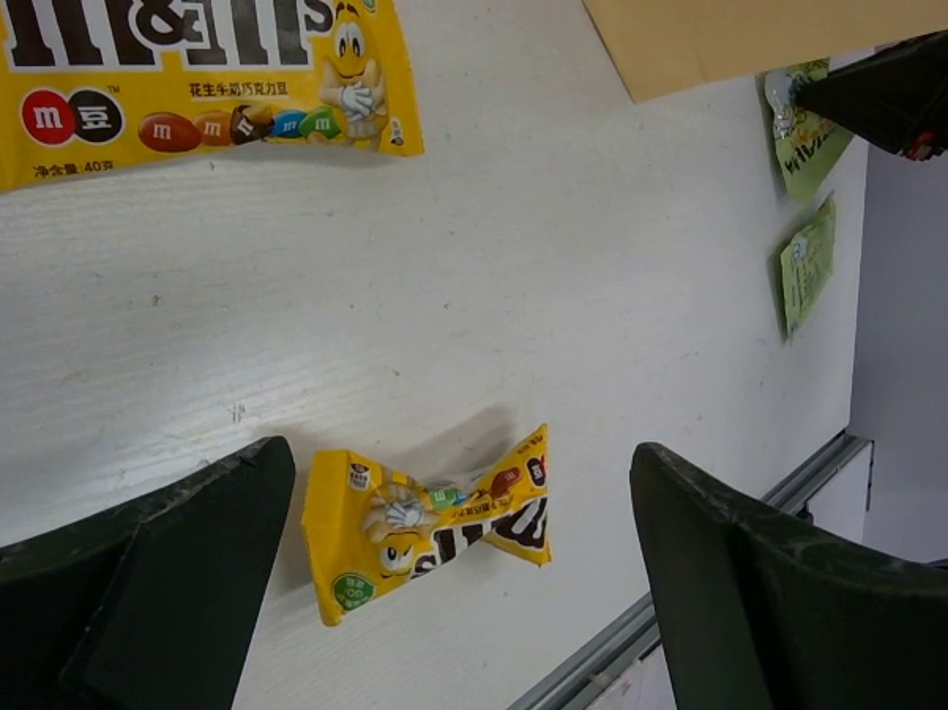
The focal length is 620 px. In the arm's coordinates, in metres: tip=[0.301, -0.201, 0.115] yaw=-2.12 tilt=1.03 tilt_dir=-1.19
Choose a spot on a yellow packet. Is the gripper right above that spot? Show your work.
Yellow packet: pixel (377, 527)
Going straight down, the gripper lands at: (270, 406)
Gap right in the picture ≈ 0.024 m
Gap up in the picture ≈ -0.043 m
Picture right, in the arm's axes = (cos(yaw), sin(yaw)) = (cos(-2.12), sin(-2.12)) = (-0.522, -0.853)
Picture up, in the arm's axes = (-sin(yaw), cos(yaw)) = (0.853, -0.522)
Move = gap right * picture right + gap up * picture up = 0.024 * (-0.522, -0.853) + (-0.043) * (0.853, -0.522) = (-0.049, 0.002) m
Target = tip + move = (0.301, -0.201) + (-0.049, 0.002) = (0.252, -0.199) m
Length of the move = sqrt((-0.049)^2 + 0.002^2) = 0.049 m
Lined up (within 0.02 m)? 0.049 >= 0.02, so no
